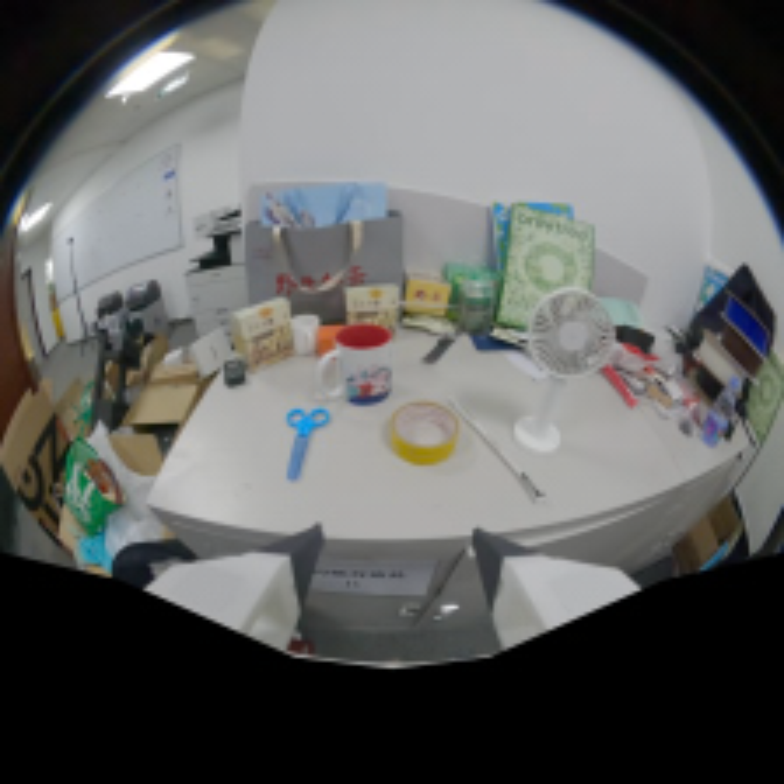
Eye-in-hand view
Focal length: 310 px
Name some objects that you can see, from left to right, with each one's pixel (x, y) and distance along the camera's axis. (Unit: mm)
small cardboard box: [264, 334]; 498 mm
blue scissors: [306, 421]; 411 mm
white cup: [306, 327]; 542 mm
gray paper bag: [309, 267]; 536 mm
white cup: [362, 351]; 399 mm
small cardboard box: [379, 302]; 555 mm
yellow tape roll: [421, 432]; 406 mm
small cardboard box: [421, 295]; 638 mm
green book: [547, 253]; 559 mm
white portable fan: [572, 334]; 292 mm

